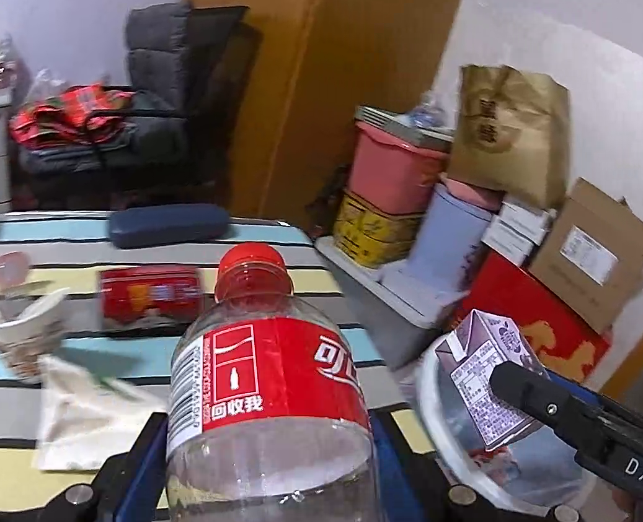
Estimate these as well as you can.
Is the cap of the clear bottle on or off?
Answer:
On
Compute the depth of the cola bottle seen at <274, 451> in camera coordinates. (in centimeters)
Answer:
7.8
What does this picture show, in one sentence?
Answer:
It shows a red-capped plastic bottle between the jaws of a gripper, with a striped table and a cluttered room behind it.
Where along the depth axis is point <270, 161>, counting from the camera (centimeters)?
Answer:
91.2
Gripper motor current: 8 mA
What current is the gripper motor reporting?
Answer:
The gripper motor is reporting a current of 8 mA.
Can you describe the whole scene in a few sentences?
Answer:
A clear plastic bottle with a red cap and red label is held in front of the camera by a black gripper, above a table with a striped cover. A dark case, a red packet, a paper cup and a crumpled white item lie on the table. Behind it are a dark office chair with a red patterned cloth, a stack of boxes and containers, and a bin with a purple and white carton in it.
Estimate how far from the lens point <193, 76> is. (in centimeters)
Answer:
77.8
